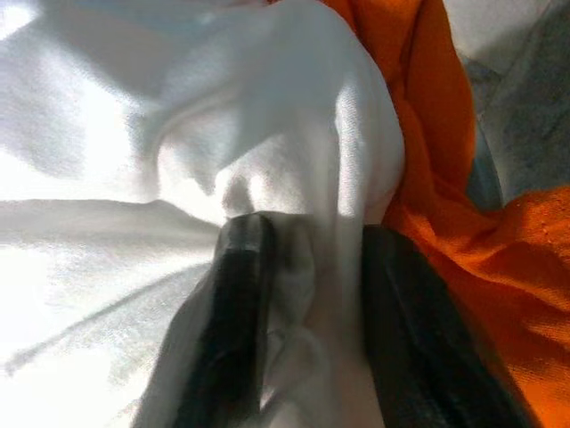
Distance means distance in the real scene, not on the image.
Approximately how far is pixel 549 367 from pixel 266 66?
0.332ft

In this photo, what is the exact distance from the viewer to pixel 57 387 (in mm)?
90

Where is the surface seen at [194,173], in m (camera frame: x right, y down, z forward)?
(-0.022, -0.009, 0.086)

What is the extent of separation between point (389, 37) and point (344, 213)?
5.5 cm

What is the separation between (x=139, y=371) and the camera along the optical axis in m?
0.09

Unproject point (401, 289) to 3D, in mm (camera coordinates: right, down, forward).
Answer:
(22, 14, 67)

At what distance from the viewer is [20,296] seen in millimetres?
90

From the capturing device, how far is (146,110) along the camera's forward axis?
7.6cm

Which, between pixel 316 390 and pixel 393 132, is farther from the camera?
pixel 393 132

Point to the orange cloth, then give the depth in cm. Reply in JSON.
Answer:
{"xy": [446, 179], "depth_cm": 10.3}

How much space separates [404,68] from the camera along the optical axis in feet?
0.34

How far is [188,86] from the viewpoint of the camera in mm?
80

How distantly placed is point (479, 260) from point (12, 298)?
0.12 metres

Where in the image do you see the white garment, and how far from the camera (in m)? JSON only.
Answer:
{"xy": [179, 135], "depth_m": 0.082}

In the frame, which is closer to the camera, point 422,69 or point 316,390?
point 316,390

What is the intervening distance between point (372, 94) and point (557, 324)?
0.243 ft

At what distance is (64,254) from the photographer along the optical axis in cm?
8.8

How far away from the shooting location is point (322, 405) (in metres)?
0.08
